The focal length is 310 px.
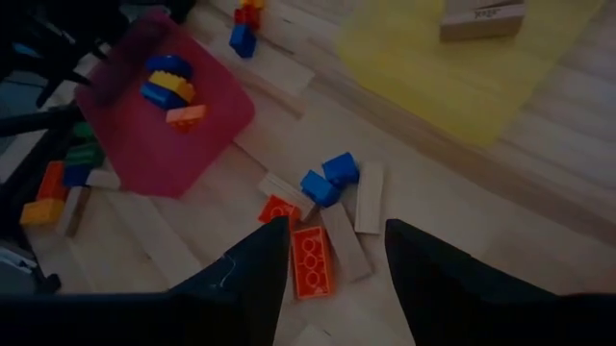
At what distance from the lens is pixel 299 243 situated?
31.5cm

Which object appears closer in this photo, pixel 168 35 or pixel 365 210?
pixel 365 210

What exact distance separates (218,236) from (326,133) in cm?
17.9

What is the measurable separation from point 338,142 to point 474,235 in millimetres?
168

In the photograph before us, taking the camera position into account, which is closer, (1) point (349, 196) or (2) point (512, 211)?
(2) point (512, 211)

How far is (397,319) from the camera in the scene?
28.2 centimetres

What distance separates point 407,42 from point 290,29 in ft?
0.558

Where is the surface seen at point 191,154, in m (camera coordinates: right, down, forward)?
(-0.149, -0.026, 0.388)

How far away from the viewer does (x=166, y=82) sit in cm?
44.7

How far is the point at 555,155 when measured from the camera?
0.915ft

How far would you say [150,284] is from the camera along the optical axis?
0.390 m

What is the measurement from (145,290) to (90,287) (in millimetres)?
100

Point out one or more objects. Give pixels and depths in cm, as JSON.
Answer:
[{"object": "red brick", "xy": [313, 259], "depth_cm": 30.7}]

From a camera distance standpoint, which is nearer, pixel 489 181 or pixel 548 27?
pixel 489 181

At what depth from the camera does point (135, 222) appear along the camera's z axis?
0.433 m

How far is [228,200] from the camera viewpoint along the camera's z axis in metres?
0.389

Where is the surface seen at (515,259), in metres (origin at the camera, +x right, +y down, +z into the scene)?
(0.173, 0.072, 0.265)

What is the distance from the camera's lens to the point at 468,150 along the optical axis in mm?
307
